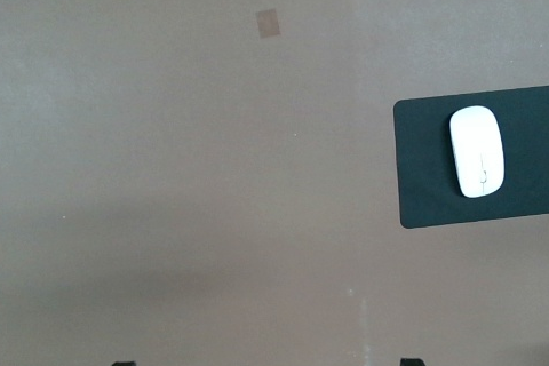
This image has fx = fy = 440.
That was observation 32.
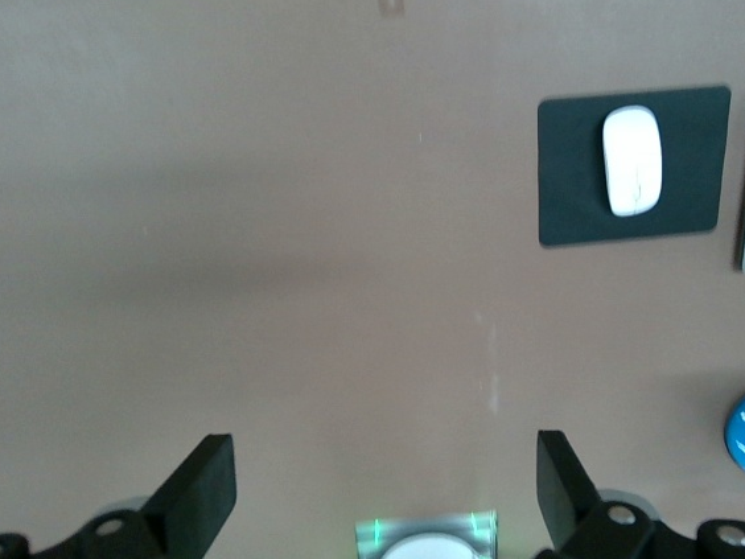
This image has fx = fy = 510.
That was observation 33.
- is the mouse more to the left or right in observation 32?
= right
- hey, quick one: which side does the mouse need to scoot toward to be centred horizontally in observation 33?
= left
